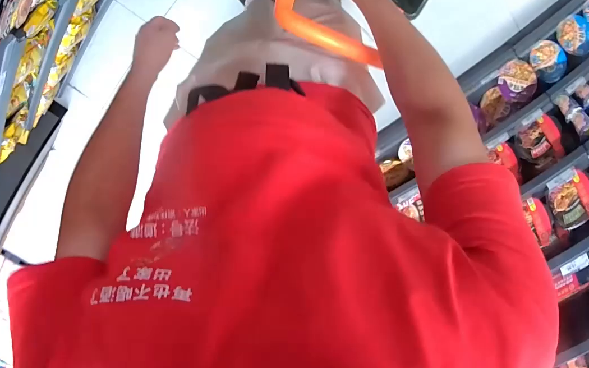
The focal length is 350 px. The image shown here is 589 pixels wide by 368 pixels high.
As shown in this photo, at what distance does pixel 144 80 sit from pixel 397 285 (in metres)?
0.417

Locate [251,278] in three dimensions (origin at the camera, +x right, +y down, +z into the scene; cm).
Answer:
(-2.8, 6.4, 22.5)

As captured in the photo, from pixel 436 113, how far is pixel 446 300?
0.227m

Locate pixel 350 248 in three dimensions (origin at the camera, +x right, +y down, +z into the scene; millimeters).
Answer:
(40, 46, 241)

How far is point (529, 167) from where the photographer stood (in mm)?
1324

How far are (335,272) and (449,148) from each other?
200 mm

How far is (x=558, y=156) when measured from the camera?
1015 millimetres

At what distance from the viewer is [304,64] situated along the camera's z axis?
54.7cm

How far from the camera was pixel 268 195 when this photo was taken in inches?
11.66

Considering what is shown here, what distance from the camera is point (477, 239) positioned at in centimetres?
23.7

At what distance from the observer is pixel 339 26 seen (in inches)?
21.68

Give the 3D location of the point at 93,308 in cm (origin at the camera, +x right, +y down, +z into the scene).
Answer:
(-14.3, 9.6, 21.0)

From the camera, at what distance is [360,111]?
1.729 feet

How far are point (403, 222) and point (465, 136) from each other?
0.480 ft

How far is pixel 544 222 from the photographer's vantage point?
3.012 ft

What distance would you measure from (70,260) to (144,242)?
0.076m

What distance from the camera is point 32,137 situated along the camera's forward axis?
4.273ft
